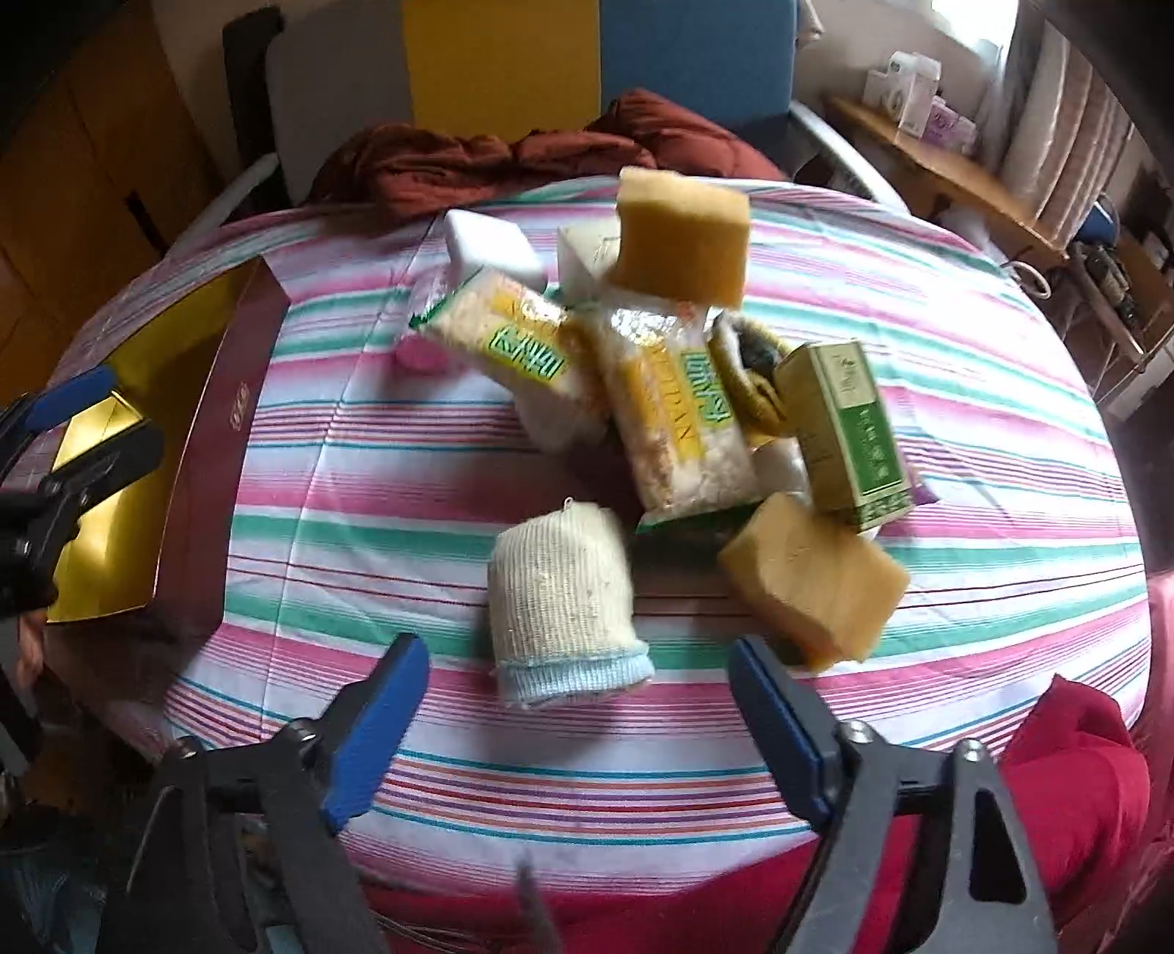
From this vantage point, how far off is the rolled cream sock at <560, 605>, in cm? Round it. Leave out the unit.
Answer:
15
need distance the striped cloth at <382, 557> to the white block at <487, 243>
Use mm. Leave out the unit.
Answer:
200
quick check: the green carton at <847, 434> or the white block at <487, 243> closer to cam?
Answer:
green carton
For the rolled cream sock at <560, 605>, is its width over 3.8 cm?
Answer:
Yes.
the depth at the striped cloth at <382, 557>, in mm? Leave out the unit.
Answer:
204
